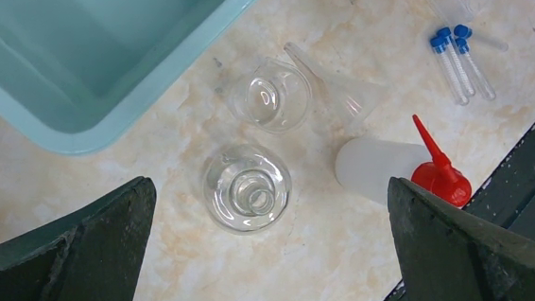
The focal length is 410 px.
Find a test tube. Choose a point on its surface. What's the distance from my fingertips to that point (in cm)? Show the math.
Where the fingertips would meet: pixel (269, 188), depth ≈ 14.9 cm
Test tube: pixel (437, 43), depth ≈ 44.1 cm
Forward = object depth - fingertip depth = 44.1 - 14.9 = 29.2 cm
Right of the fingertips ≈ 18.2 cm
Down from the fingertips ≈ -11.9 cm
Straight-line distance = √(forward² + right² + down²) = √(29.2² + 18.2² + (-11.9)²) = 36.4 cm
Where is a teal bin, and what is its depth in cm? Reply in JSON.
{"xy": [66, 3], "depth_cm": 34.0}
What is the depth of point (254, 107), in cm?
39.5
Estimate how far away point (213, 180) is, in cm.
38.8
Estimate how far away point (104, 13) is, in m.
0.35
